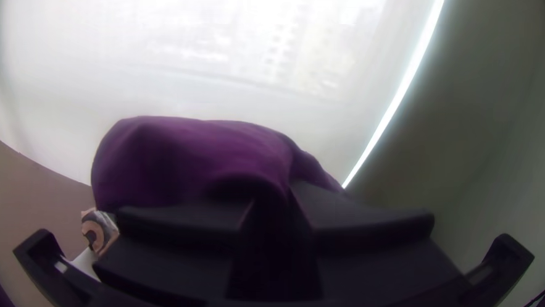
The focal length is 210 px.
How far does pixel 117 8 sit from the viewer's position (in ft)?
1.08

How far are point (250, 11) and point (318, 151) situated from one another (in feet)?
1.41

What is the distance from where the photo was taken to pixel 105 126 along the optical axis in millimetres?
493

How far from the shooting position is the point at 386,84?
488 millimetres

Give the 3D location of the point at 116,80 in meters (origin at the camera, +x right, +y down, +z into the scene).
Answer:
(-0.434, -0.184, 0.445)

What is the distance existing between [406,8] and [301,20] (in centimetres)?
27.8

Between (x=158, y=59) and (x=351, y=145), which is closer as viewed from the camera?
(x=158, y=59)

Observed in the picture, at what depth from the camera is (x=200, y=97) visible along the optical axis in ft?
1.68

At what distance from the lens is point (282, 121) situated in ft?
1.87

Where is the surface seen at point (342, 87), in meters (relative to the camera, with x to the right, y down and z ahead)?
(0.179, -0.165, 0.502)

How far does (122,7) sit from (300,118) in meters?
0.57

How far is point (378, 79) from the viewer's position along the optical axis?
1.579ft

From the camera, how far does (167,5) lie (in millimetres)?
356

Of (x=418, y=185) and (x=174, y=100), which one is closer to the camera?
(x=418, y=185)

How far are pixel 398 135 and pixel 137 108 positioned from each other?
704 mm

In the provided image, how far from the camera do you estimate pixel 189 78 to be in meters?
0.48

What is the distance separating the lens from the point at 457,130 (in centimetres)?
31.3

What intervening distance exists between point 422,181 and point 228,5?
1.907 ft

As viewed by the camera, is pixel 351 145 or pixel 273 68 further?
pixel 351 145

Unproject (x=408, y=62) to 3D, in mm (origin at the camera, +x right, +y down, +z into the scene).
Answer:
(366, -232, 441)

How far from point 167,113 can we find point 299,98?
35.5 cm
